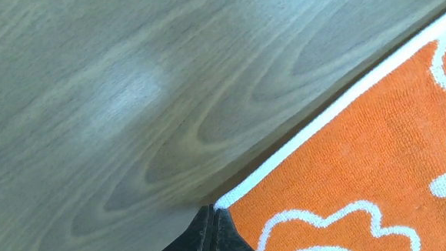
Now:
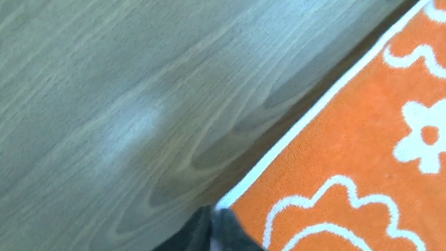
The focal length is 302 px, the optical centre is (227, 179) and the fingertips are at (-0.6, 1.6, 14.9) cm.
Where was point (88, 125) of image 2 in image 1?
[75, 78]
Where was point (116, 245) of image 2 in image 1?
[104, 224]
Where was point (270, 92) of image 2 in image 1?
[300, 55]
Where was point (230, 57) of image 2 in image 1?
[255, 6]
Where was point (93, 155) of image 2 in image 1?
[80, 116]
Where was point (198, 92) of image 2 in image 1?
[212, 48]
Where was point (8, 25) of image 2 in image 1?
out of view
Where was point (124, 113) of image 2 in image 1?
[119, 67]
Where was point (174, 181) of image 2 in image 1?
[176, 154]
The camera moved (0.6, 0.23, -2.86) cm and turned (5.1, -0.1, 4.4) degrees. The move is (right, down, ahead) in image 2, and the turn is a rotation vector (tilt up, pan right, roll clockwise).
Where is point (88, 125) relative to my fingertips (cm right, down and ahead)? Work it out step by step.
In image 1: (75, 78)
Lens distortion: small
With the camera's turn undone = (75, 78) rotated by (-5.1, 0.1, -4.4) degrees = (73, 119)
Shift in x = 73 − 88 = -15 px
Pixels from centre = 73 − 227 = -154 px
Depth = (focal length × move right − pixels from centre × move ahead) / shift = (302 × 0.6 − (-154) × (-2.86)) / (-15) = (181.2 − 440.44) / (-15) = -259.24 / (-15) = 17.3 cm
Right of the camera = (x − centre x) × depth / focal length = (88 − 227) × 17.3 / 302 = -8.0 cm
Down from the camera = (y − centre y) × depth / focal length = (125 − 179) × 17.3 / 302 = -3.1 cm
From the fingertips = (right, down, depth) − fingertips = (-8.0, -3.1, 17.3) − (-0.6, 1.6, 14.9) = (-7.4, -4.7, 2.4) cm
If I closed now, would that point be between the fingertips? no
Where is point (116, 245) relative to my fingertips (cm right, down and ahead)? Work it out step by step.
In image 1: (104, 224)
Lens distortion: small
With the camera's turn undone = (104, 224) rotated by (-5.1, 0.1, -4.4) degrees = (107, 261)
Shift in y = 261 − 245 = 16 px
Pixels from centre = 261 − 179 = 82 px
Depth = (focal length × move down − pixels from centre × move ahead) / shift = (302 × 0.23 − 82 × (-2.86)) / 16 = (69.46 − (-234.52)) / 16 = 303.98 / 16 = 19.0 cm
Right of the camera = (x − centre x) × depth / focal length = (116 − 227) × 19.0 / 302 = -7.0 cm
Down from the camera = (y − centre y) × depth / focal length = (245 − 179) × 19.0 / 302 = 4.2 cm
From the fingertips = (right, down, depth) − fingertips = (-7.0, 4.2, 19.0) − (-0.6, 1.6, 14.9) = (-6.4, 2.6, 4.1) cm
If I closed now, would that point be between the fingertips? no
